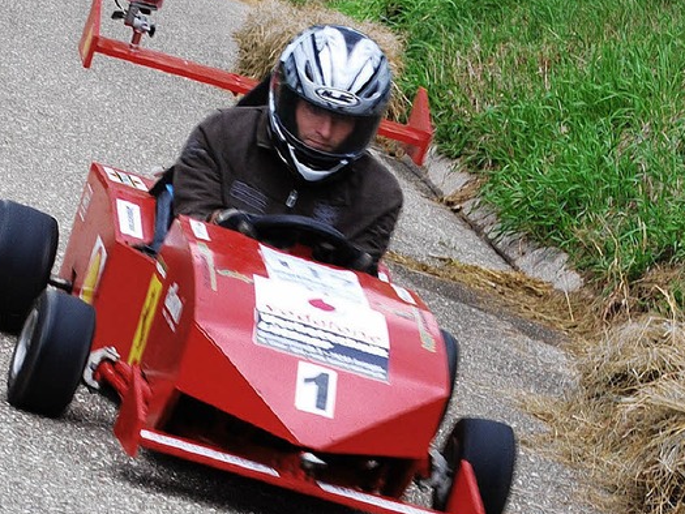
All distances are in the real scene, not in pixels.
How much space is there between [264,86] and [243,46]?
13.4m

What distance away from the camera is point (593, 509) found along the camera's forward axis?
13.5m

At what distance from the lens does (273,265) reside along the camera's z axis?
11.2 metres

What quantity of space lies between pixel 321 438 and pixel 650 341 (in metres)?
6.19

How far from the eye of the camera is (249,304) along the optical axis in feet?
34.4

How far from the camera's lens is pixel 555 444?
15.0 meters

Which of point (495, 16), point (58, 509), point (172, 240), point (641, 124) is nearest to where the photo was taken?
point (58, 509)

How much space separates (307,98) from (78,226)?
6.24ft

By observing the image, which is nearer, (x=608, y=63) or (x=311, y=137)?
(x=311, y=137)

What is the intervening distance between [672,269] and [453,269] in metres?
1.85

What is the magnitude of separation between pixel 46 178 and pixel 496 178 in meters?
4.90

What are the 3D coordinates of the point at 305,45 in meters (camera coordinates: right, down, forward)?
(-0.13, -0.76, 12.36)

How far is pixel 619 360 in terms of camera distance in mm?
15931

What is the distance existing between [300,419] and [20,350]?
141cm

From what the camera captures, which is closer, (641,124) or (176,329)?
(176,329)

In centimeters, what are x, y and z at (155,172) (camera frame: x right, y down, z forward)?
(-76, -34, 1402)

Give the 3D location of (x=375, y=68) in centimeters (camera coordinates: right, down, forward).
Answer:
(12, -67, 1235)

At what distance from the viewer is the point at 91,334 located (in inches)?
420

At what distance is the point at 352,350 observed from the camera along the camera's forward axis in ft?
34.6

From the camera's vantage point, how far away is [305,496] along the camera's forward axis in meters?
11.2

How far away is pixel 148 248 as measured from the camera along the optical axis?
1210cm

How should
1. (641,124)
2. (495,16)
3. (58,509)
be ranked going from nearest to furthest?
(58,509) < (641,124) < (495,16)
